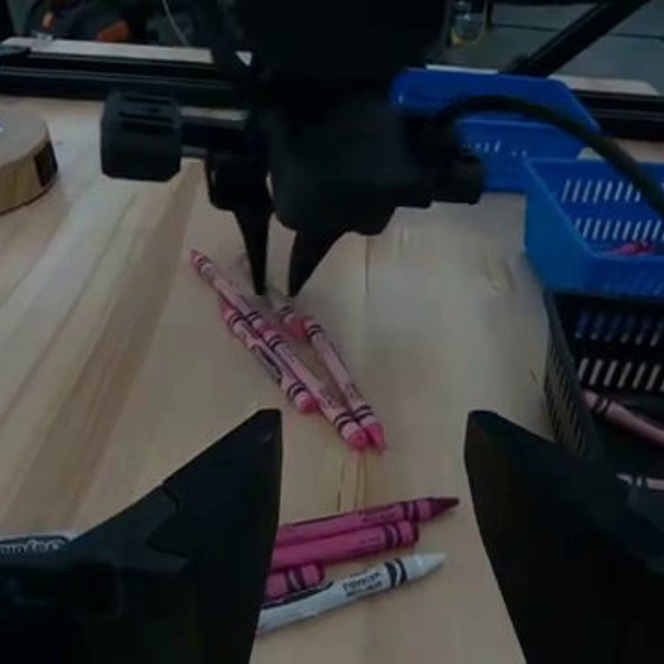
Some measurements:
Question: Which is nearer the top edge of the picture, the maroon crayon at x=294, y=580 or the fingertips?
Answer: The fingertips

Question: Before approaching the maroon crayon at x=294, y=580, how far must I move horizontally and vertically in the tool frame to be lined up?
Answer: 0.021 metres left, 0.096 metres down

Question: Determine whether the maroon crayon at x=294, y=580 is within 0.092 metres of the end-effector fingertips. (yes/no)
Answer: No

